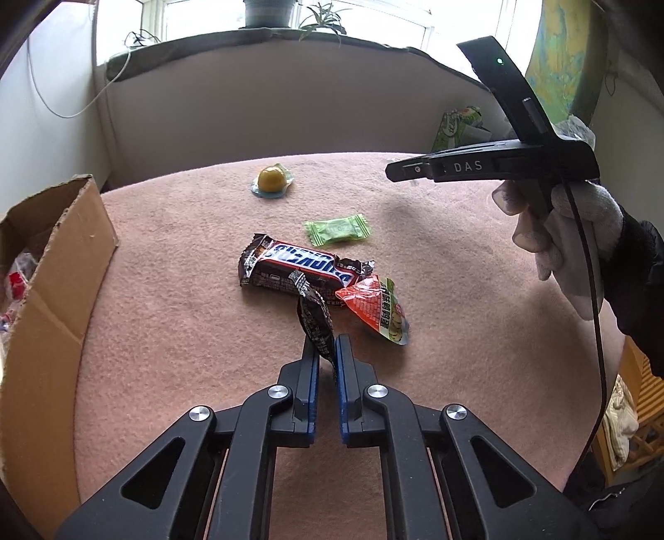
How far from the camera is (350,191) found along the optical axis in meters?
0.23

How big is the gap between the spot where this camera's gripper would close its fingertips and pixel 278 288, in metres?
0.04

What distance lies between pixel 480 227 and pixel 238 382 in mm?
263

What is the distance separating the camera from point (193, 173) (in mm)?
228

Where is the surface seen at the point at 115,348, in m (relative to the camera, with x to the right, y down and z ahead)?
(-0.125, 0.043, 0.108)

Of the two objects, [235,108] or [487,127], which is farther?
[487,127]

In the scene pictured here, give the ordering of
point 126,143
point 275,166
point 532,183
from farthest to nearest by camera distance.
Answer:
1. point 126,143
2. point 275,166
3. point 532,183

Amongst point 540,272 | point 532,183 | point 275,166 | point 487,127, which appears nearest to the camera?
point 532,183

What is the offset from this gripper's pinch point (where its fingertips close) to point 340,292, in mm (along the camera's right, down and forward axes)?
(7, -26, 2)

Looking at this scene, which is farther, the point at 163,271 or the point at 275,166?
the point at 275,166

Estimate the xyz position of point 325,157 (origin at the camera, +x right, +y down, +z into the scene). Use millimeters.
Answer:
(-3, -139, 277)

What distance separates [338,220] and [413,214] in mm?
81

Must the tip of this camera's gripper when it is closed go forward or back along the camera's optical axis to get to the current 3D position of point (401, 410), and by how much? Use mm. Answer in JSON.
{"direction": "back", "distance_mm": 64}

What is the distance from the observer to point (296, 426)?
0.217 ft

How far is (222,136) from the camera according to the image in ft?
1.85

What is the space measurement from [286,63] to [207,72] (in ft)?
0.65

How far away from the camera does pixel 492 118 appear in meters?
0.81

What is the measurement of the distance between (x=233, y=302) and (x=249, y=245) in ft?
0.14

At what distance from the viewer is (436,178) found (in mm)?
159

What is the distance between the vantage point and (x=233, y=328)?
0.13 meters

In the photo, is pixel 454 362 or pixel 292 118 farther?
pixel 292 118

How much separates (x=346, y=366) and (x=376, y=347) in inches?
1.88

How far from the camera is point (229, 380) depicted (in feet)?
0.37

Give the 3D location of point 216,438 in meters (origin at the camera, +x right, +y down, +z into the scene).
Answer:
(-0.033, 0.049, 0.060)

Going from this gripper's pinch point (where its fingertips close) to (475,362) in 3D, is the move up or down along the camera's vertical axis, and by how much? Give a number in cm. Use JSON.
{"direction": "down", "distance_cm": 1.9}

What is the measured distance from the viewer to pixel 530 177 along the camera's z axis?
0.11m

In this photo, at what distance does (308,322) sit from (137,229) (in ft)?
0.59
